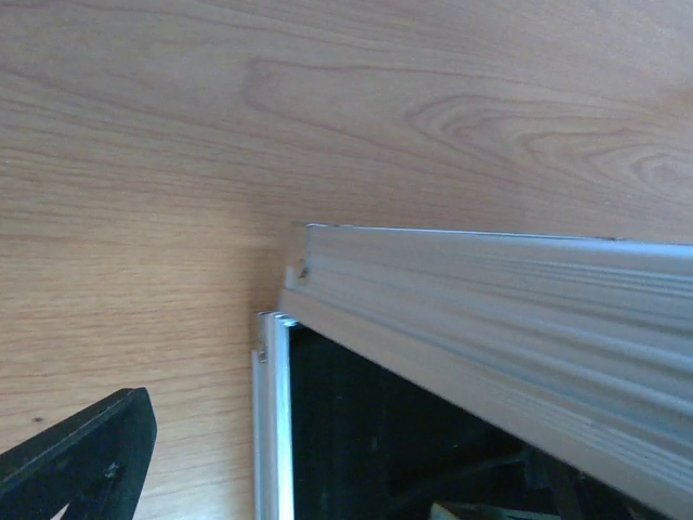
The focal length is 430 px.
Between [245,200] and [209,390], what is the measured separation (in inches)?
3.12

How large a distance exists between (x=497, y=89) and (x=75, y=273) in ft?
0.840

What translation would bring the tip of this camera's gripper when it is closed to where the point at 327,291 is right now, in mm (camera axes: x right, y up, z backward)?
(-5, 26, -29)

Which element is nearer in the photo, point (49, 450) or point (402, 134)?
point (49, 450)

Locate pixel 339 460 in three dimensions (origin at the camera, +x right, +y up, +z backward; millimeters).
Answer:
(-1, -86, -182)

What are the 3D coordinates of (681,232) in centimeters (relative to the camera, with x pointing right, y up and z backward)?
(32.6, 2.9, -40.3)

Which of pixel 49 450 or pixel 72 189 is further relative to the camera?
pixel 72 189

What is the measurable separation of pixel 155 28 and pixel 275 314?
4.79 inches

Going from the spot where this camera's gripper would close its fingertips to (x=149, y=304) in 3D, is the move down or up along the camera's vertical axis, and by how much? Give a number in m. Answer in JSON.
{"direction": "up", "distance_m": 0.018}

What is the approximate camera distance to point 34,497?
6.1 cm

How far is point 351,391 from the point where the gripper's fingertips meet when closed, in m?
0.091

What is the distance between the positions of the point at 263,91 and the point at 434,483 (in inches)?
8.01

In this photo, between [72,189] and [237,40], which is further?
[237,40]

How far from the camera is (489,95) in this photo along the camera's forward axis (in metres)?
0.266

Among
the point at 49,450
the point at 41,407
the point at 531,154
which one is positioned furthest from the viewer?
the point at 531,154

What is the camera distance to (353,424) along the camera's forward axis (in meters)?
0.185

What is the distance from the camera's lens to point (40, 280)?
142mm

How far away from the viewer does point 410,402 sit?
0.670 feet

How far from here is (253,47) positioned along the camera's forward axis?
0.608 ft

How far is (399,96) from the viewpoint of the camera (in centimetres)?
22.7

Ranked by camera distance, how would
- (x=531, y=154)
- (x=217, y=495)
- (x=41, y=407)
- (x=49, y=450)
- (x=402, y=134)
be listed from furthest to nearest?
(x=531, y=154) > (x=402, y=134) > (x=217, y=495) > (x=41, y=407) > (x=49, y=450)

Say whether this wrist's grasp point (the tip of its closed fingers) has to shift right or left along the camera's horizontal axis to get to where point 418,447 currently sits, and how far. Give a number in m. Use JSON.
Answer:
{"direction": "right", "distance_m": 0.037}

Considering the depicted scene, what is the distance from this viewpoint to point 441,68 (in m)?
0.244

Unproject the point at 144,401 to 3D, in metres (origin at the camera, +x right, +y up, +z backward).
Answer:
(-0.044, -0.031, -0.092)

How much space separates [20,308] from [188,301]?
5.4 cm

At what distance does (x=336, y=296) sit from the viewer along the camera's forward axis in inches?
4.75

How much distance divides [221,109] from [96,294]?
88mm
